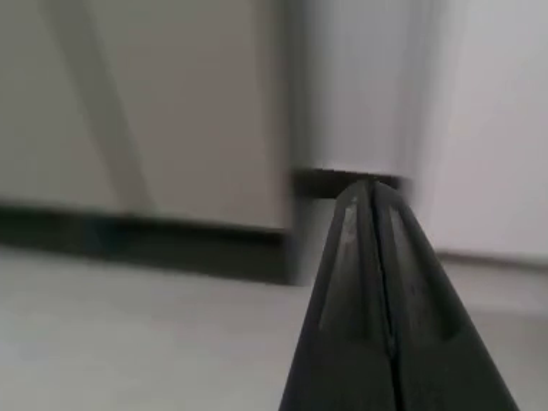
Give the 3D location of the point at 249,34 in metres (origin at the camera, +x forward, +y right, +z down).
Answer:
(0.435, -0.021, -0.156)

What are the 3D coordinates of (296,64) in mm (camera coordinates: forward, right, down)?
(491, 24, -147)

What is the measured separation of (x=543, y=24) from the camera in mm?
361

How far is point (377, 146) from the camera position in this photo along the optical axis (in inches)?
29.41

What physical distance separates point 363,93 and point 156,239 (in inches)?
15.09

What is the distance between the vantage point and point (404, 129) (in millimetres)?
716

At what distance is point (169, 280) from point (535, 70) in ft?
1.812

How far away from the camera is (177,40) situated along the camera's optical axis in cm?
45.6

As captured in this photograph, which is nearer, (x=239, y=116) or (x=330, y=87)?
(x=239, y=116)

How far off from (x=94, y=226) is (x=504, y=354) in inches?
23.59

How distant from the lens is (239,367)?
1.950 ft

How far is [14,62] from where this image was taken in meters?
0.515

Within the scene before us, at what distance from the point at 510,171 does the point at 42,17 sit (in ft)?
1.593

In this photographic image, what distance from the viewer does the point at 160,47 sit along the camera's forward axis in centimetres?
46.5

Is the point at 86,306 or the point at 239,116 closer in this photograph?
the point at 239,116

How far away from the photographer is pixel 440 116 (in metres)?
0.442

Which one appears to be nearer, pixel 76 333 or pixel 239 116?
pixel 239 116

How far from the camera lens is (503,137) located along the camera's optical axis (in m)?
0.436

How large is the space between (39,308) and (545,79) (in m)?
0.696

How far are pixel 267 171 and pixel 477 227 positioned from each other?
0.253 meters

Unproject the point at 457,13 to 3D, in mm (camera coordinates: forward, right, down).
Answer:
(375, 153, -161)
